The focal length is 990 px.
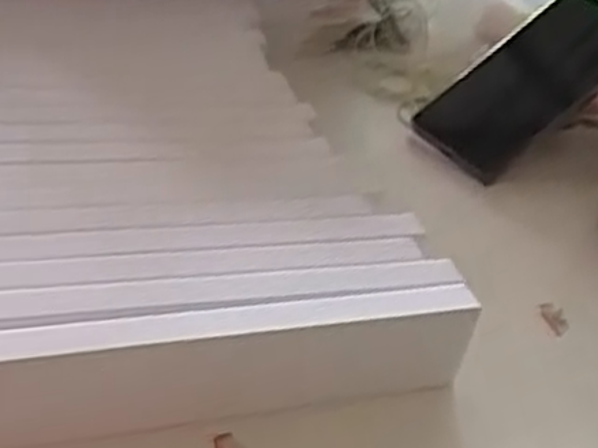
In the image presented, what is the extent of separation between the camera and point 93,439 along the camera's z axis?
0.420m

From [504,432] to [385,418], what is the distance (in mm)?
120

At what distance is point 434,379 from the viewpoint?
0.471 meters

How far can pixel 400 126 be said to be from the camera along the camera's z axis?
665 mm

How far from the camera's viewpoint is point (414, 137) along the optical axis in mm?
661

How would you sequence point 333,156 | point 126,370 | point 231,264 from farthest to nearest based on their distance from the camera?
1. point 333,156
2. point 231,264
3. point 126,370

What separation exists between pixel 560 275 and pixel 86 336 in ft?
0.954

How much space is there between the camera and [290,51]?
69.5cm

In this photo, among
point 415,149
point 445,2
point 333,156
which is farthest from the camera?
point 445,2

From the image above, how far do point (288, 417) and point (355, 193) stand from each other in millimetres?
121

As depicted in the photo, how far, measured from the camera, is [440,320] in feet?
1.468

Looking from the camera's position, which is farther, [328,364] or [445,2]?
[445,2]

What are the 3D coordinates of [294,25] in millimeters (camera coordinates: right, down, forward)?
(-3, -139, 693)

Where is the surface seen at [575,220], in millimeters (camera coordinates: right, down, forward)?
(167, -2, 606)

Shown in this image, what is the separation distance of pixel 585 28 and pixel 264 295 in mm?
347

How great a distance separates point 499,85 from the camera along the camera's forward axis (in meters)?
0.661

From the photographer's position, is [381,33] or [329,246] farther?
[381,33]

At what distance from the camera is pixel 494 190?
62.6 cm

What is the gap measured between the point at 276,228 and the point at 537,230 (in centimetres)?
19.4

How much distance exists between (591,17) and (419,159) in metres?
0.151

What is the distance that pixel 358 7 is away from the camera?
2.320 feet

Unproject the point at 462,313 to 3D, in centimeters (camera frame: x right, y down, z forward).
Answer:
(7.3, 4.0, 44.9)

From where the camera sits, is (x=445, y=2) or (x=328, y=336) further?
(x=445, y=2)
